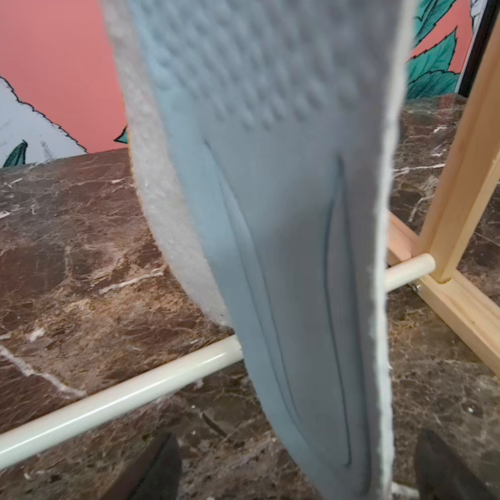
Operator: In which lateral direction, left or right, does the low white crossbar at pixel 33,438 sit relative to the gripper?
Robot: Should be left.
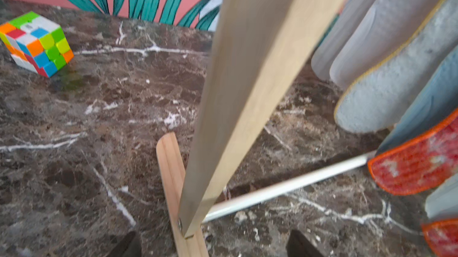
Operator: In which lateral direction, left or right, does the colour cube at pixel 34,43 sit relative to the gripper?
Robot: Should be left.
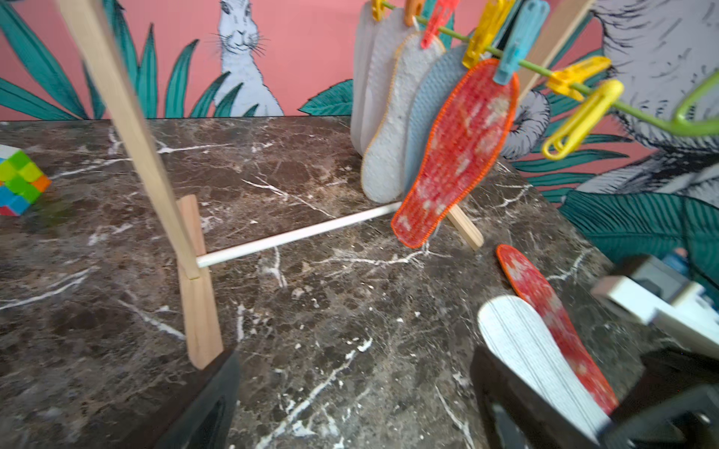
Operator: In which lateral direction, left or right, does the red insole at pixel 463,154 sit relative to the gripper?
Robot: Should be right.
